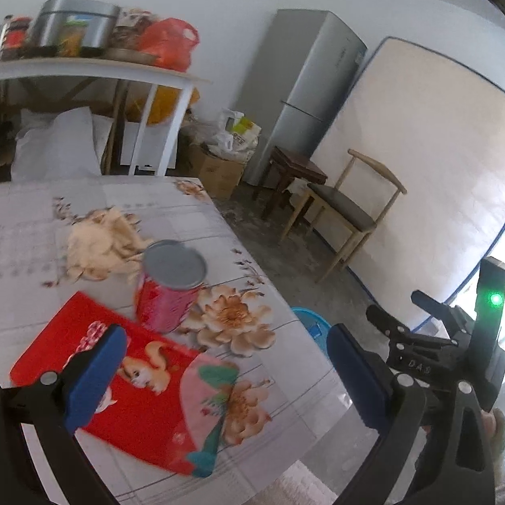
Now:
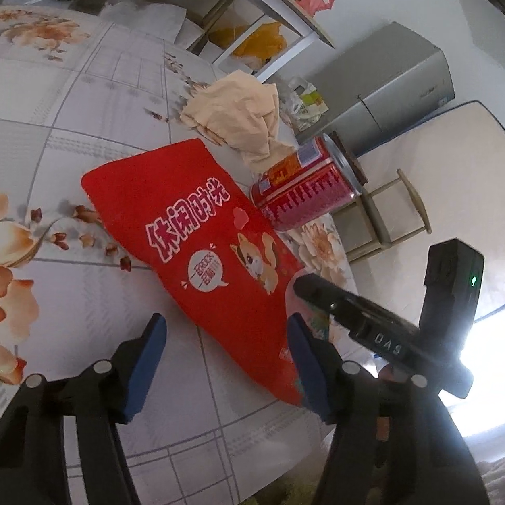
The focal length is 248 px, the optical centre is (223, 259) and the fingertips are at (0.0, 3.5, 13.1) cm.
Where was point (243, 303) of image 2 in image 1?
[134, 410]
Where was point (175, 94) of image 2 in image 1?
[63, 247]
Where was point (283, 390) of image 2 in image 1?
[178, 465]
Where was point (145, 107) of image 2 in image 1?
[40, 281]
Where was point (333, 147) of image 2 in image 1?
[153, 264]
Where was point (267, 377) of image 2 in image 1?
[163, 460]
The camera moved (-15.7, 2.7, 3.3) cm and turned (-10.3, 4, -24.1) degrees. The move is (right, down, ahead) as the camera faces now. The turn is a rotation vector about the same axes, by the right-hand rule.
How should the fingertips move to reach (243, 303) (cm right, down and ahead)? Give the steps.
Same point in image 1: (134, 410)
Lens distortion: too large to triangulate
Estimated depth ≈ 16.8 cm
Right of the camera = (x - centre x) * depth / focal length = (243 - 223) * 16.8 / 248 = 1.4 cm
Down from the camera = (y - centre y) * depth / focal length = (303 - 259) * 16.8 / 248 = 3.0 cm
From the fingertips = (right, down, depth) - fingertips = (1.4, 3.0, 16.8) - (0.0, 3.5, 13.1) = (1.4, -0.5, 3.7) cm
Would closing now pinch that exact spot? no
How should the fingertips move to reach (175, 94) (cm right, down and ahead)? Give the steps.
Same point in image 1: (63, 247)
Lens distortion: too large to triangulate
Estimated depth ≈ 23.9 cm
Right of the camera ≈ -5.6 cm
Down from the camera ≈ -19.3 cm
From the fingertips = (right, down, depth) - fingertips = (-5.6, -19.3, 23.9) - (0.0, 3.5, 13.1) = (-5.6, -22.8, 10.8) cm
Would closing now pinch that exact spot? no
